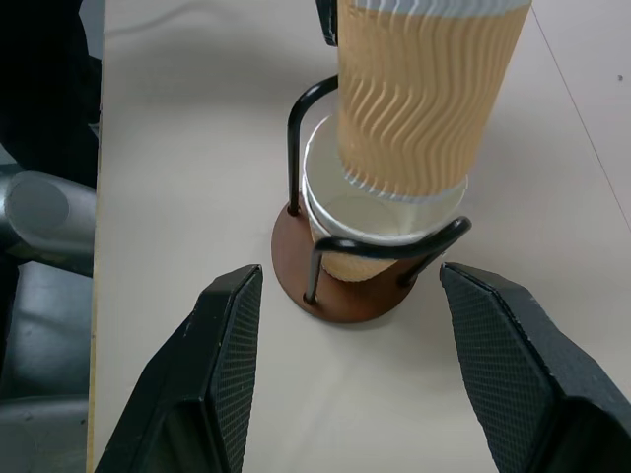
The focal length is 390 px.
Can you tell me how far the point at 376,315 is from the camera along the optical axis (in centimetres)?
25.4

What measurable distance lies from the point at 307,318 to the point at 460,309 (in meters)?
0.180

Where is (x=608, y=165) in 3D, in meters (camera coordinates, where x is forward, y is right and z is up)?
(0.324, 0.250, 0.060)

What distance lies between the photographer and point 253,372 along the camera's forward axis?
87 mm

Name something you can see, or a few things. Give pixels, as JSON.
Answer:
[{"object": "wire cup holder", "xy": [341, 285]}]

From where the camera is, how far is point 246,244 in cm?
27.8

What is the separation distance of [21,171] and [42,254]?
0.086 meters

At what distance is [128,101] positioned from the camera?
30.8cm

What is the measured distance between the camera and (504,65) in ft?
0.375

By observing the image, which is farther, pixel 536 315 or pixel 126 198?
pixel 126 198

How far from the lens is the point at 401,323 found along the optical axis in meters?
0.267

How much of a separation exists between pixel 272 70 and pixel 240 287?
28.7 centimetres

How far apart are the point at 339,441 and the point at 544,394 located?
206mm

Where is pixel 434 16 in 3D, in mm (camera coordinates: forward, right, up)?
(95, 30, 55)

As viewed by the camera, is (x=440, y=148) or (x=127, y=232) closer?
(x=440, y=148)

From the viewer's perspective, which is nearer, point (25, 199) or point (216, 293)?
point (216, 293)

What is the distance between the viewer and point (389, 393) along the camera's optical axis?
0.250m

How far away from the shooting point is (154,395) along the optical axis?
0.061 metres
